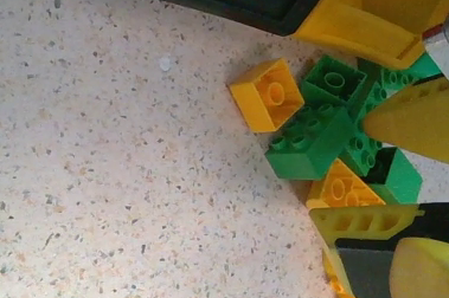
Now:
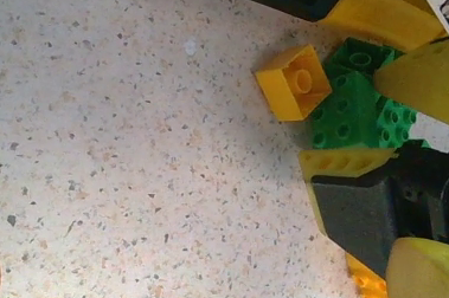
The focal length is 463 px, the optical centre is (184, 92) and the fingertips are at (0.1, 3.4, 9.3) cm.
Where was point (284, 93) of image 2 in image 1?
[257, 106]
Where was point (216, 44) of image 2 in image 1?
[190, 59]
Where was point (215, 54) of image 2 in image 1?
[189, 69]
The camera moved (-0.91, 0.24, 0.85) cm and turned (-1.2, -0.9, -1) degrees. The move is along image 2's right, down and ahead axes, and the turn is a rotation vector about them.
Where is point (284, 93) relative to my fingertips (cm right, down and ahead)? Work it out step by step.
Match in image 1: (257, 106)
Lens distortion: small
Without the rotation = (257, 106) rotated by (1.2, 0.9, 1) degrees = (264, 98)
Disparity in x = 264 − 284 = -20 px
Pixels from centre = 264 − 184 = 80 px
Depth = (focal length × move right − pixels from centre × move ahead) ÷ disparity = (463 × (-0.91) − 80 × 0.85) ÷ (-20) = (-421.33 − 68) ÷ (-20) = -489.33 ÷ (-20) = 24.5 cm
Right of the camera = (x − centre x) × depth ÷ focal length = (284 − 184) × 24.5 ÷ 463 = 5.3 cm
Down from the camera = (y − centre y) × depth ÷ focal length = (93 − 92) × 24.5 ÷ 463 = 0.1 cm
From the fingertips = (right, down, depth) − fingertips = (5.3, 0.1, 24.5) − (0.1, 3.4, 9.3) = (5.2, -3.3, 15.2) cm
If I closed now, would that point be between the fingertips? no
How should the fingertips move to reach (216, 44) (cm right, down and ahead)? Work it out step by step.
Match in image 1: (190, 59)
Lens distortion: small
Without the rotation = (190, 59) rotated by (1.2, 0.9, 1) degrees = (198, 49)
Disparity in x = 198 − 216 = -18 px
Pixels from centre = 198 − 184 = 14 px
Depth = (focal length × move right − pixels from centre × move ahead) ÷ disparity = (463 × (-0.91) − 14 × 0.85) ÷ (-18) = (-421.33 − 11.9) ÷ (-18) = -433.23 ÷ (-18) = 24.1 cm
Right of the camera = (x − centre x) × depth ÷ focal length = (216 − 184) × 24.1 ÷ 463 = 1.7 cm
Down from the camera = (y − centre y) × depth ÷ focal length = (44 − 92) × 24.1 ÷ 463 = -2.5 cm
From the fingertips = (right, down, depth) − fingertips = (1.7, -2.5, 24.1) − (0.1, 3.4, 9.3) = (1.6, -5.9, 14.8) cm
If I closed now, would that point be between the fingertips? no
